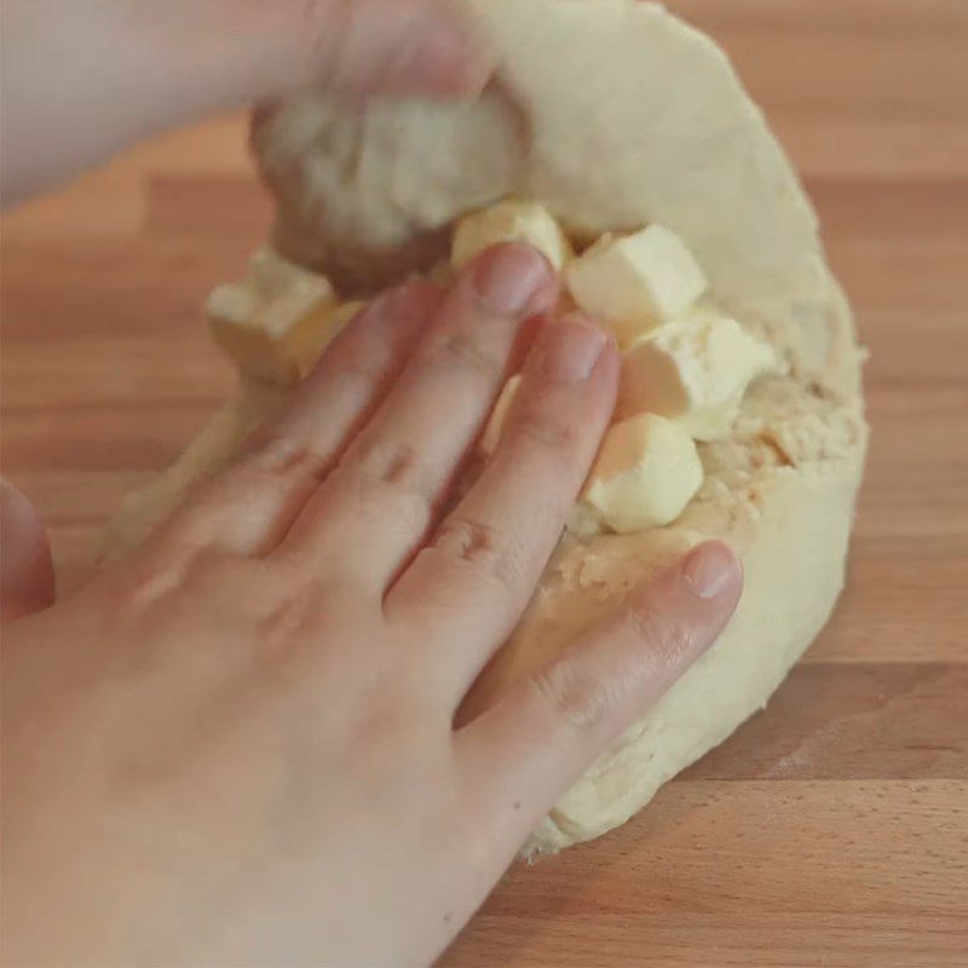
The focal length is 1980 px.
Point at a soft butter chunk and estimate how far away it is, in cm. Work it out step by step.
Position in the image: (693, 373)
Opposite edges: (618, 392), (775, 352)
Apparent size = sqrt((775 - 618)^2 + (392 - 352)^2) = 162 px
Actual size ≈ 2.6 cm
Depth = focal length * actual size / apparent size = 1980 * 2.6 / 162 = 31.8 cm
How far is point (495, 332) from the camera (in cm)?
33.0
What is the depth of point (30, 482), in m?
0.384
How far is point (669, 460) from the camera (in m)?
0.314
